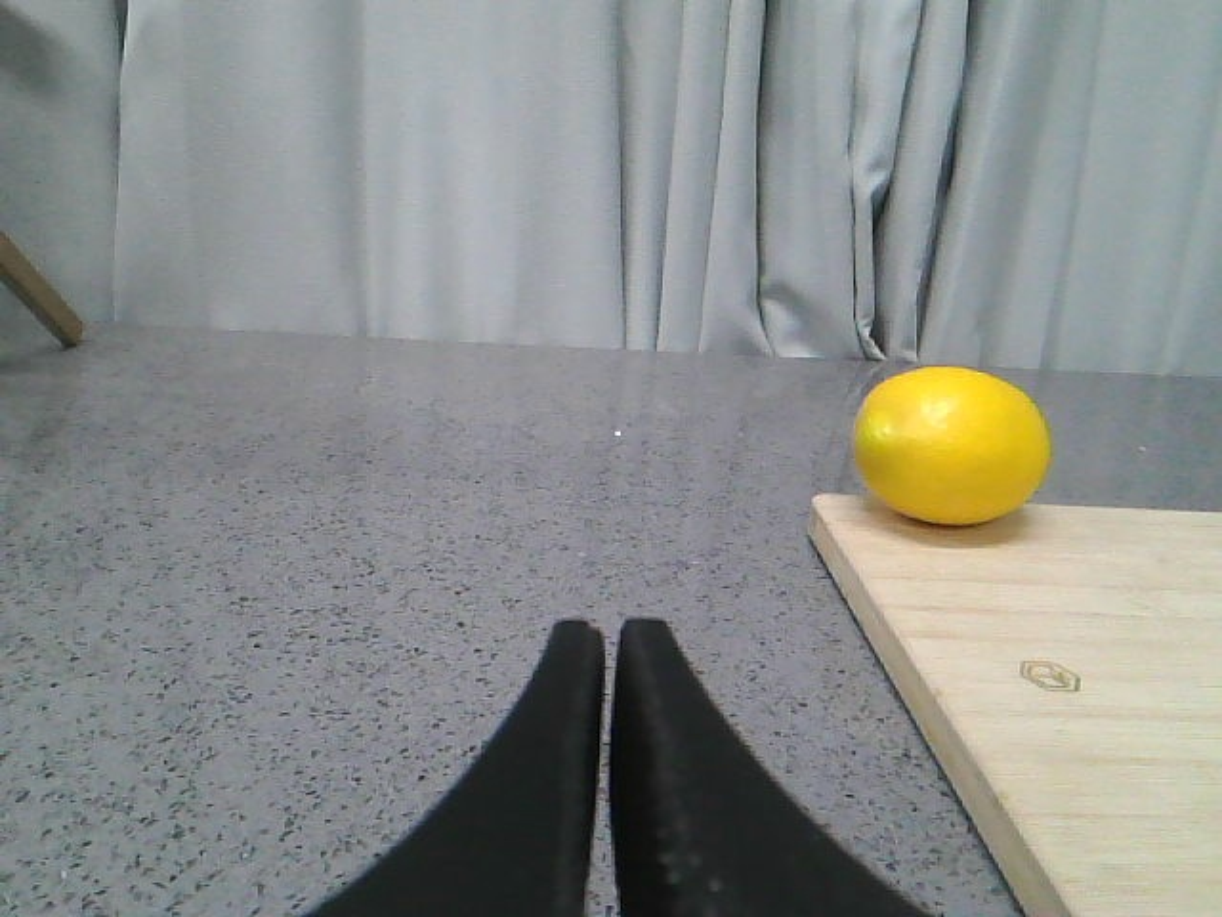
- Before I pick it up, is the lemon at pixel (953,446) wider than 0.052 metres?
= Yes
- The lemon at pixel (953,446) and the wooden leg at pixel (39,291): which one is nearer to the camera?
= lemon
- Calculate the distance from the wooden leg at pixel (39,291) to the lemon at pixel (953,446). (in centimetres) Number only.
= 54.5
